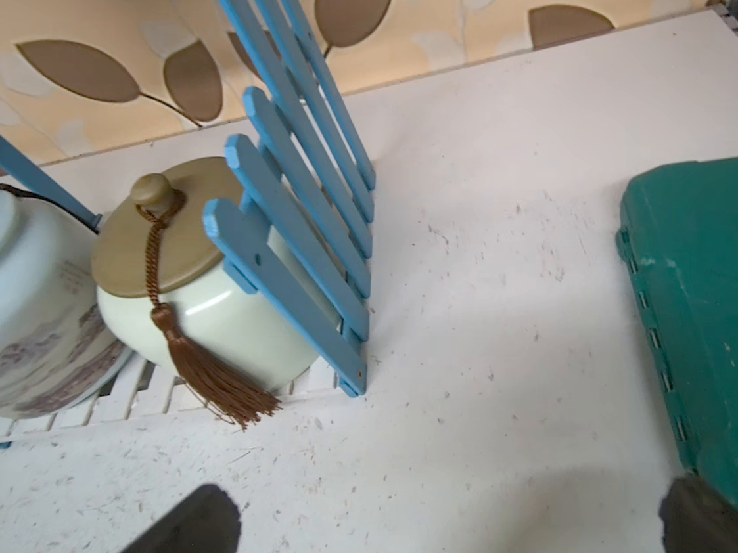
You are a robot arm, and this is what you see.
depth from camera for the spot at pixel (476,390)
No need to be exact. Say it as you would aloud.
Twenty-nine centimetres.

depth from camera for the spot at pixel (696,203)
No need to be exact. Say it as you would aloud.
Twenty-four centimetres.

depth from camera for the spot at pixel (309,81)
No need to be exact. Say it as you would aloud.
Thirty-one centimetres.

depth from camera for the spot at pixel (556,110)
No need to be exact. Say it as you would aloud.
Forty centimetres.

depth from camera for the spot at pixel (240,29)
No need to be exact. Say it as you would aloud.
Twenty-four centimetres.

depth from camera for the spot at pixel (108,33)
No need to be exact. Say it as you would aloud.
Fifty-one centimetres.

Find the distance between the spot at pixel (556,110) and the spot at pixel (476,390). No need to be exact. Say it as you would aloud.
Twenty-eight centimetres.

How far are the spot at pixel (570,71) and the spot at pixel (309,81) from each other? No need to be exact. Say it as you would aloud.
Twenty-nine centimetres.

